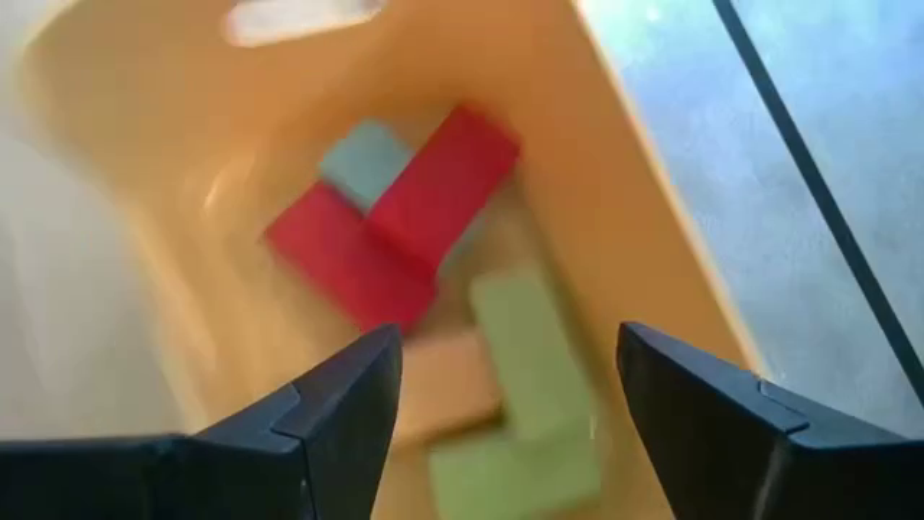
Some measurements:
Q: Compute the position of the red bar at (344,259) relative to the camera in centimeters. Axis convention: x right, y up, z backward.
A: -4.6, 0.1, -16.8
